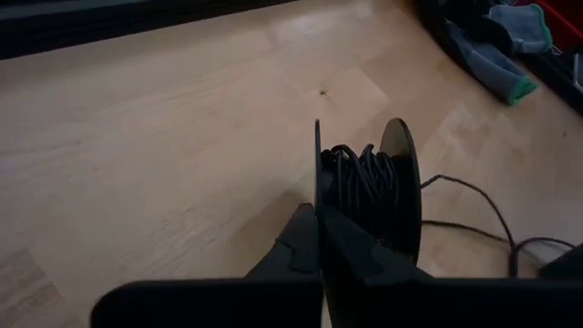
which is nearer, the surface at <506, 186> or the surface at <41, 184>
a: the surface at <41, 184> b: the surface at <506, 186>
a
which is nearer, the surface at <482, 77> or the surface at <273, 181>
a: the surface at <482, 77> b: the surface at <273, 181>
b
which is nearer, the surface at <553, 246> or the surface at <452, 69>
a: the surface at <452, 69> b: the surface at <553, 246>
b
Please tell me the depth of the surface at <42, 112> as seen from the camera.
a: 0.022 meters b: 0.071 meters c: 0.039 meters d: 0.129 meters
d
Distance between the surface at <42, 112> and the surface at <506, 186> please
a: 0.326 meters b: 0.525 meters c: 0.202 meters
a
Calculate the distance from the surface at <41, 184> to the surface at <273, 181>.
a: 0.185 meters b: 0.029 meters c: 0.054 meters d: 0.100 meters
d
